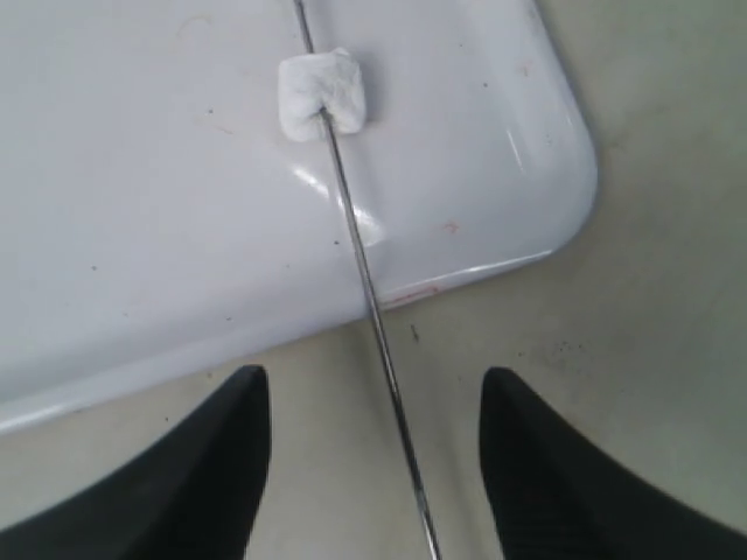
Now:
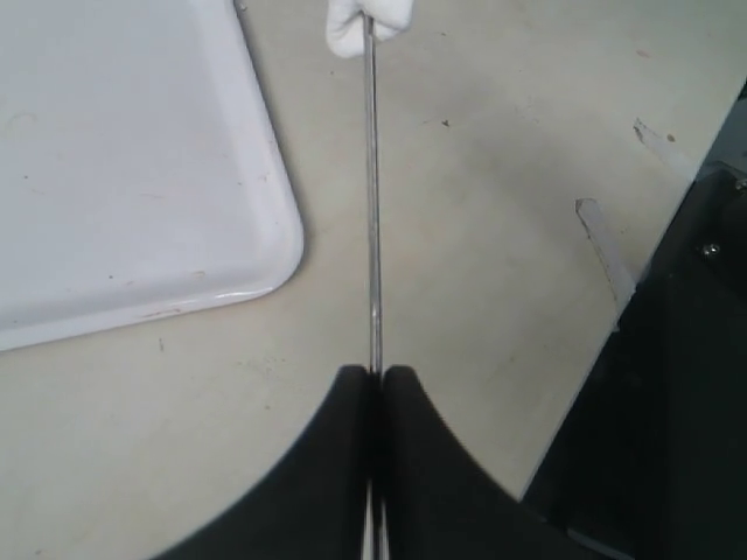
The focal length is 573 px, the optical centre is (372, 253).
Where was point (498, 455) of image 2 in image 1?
out of view
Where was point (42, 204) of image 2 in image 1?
[238, 149]
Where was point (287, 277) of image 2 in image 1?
[579, 224]
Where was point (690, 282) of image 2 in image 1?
out of view
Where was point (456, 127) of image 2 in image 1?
out of view
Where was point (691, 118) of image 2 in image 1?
out of view
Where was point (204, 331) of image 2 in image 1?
[468, 313]
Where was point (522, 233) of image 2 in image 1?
out of view
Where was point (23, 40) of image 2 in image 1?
out of view
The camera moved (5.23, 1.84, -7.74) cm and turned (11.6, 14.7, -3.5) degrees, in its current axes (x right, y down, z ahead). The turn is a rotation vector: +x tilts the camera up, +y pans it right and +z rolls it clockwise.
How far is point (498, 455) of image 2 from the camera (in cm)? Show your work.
Same point in image 1: out of view, so can't triangulate
Estimated depth: about 26.5 cm
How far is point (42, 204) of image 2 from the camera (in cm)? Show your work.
Same point in image 1: (238, 149)
Lens distortion: small
With the camera's turn undone = (238, 149) rotated by (-11.6, -14.7, 3.5) degrees = (77, 249)
Parallax in y = 249 - 204 = 45 px
Pixels from centre = 249 - 253 = -4 px
Depth = (focal length * move down - pixels from centre * move ahead) / parallax = (573 * 1.84 - (-4) * (-7.74)) / 45 = (1054.32 - 30.96) / 45 = 1023.36 / 45 = 22.7 cm
